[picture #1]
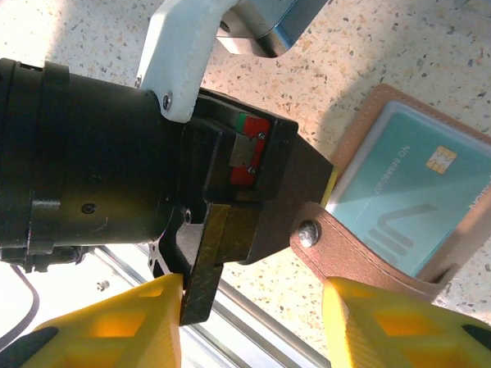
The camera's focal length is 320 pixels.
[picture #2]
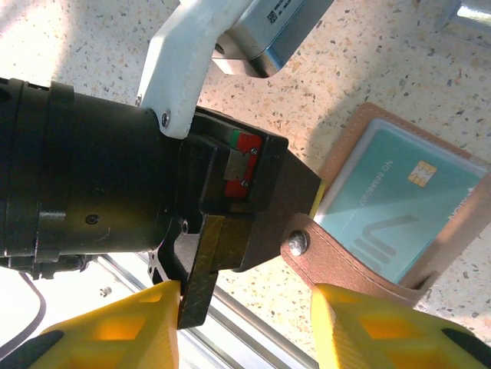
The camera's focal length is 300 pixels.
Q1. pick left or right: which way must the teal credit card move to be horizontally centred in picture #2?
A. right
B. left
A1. B.

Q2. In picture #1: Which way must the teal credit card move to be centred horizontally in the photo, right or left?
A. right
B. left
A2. B.

